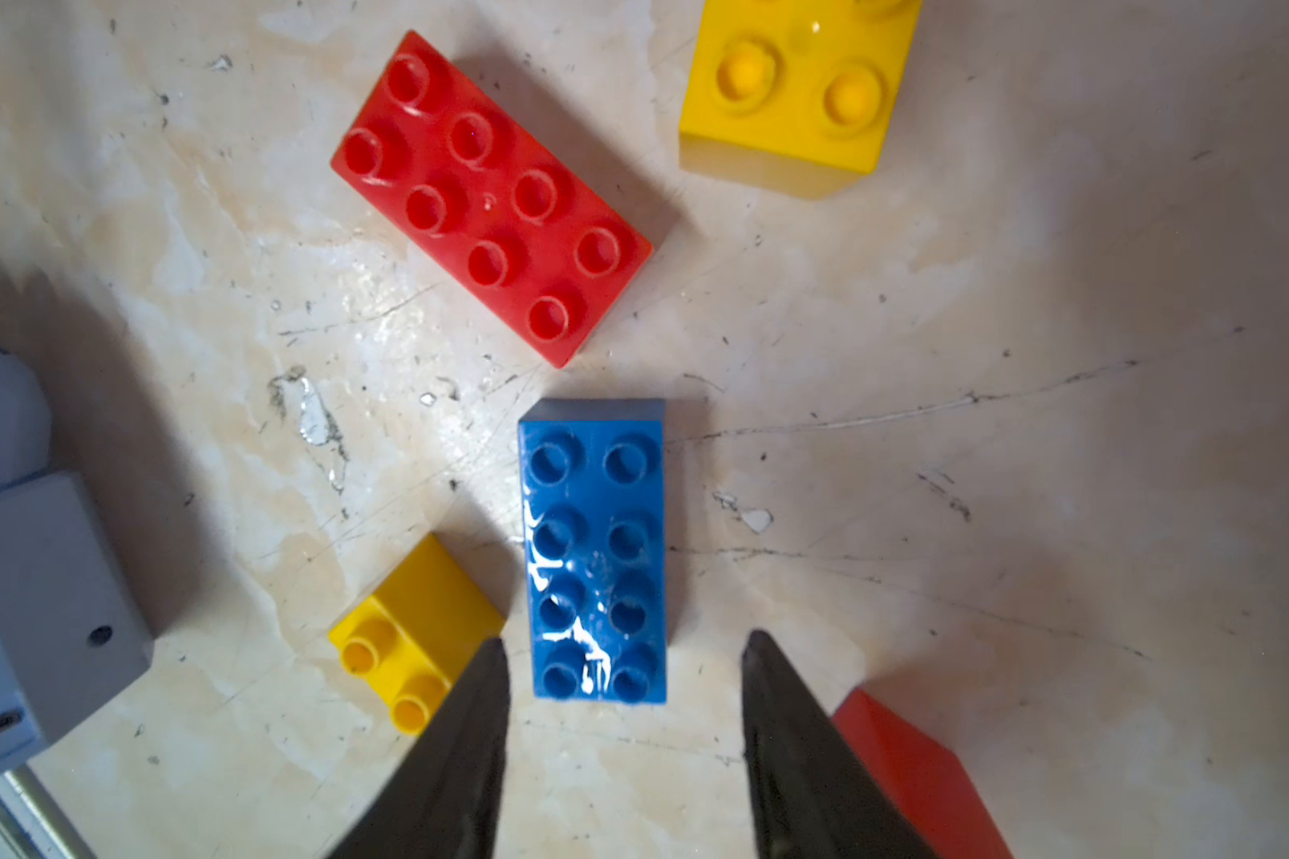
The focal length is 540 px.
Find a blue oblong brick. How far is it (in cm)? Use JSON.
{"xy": [594, 557], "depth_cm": 12.0}
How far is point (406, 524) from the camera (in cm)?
14.6
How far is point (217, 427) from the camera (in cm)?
14.8
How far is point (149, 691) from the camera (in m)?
0.166
